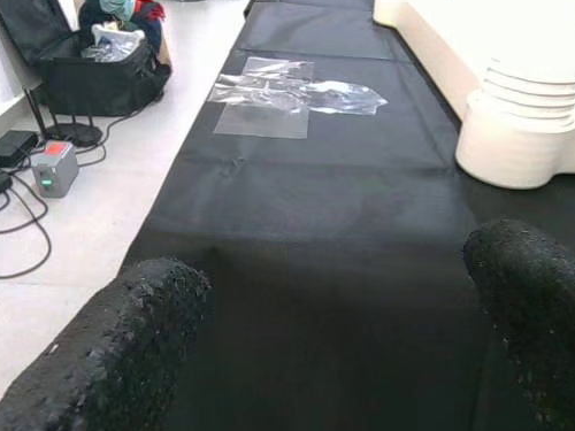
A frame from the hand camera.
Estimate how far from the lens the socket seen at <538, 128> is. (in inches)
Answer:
10.0 inches
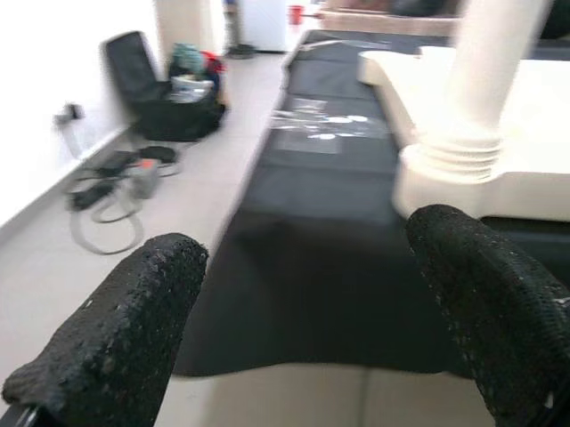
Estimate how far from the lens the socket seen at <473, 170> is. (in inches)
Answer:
9.8 inches
